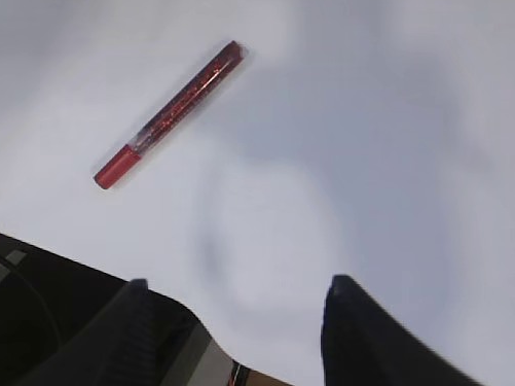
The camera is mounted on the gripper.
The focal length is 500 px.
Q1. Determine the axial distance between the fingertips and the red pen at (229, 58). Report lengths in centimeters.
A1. 23.2 cm

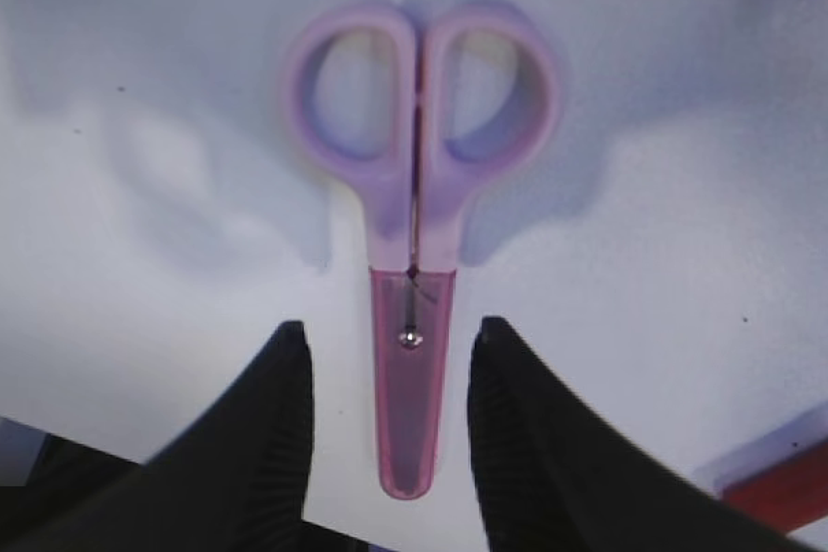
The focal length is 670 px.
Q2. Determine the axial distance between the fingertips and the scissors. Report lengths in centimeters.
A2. 2.8 cm

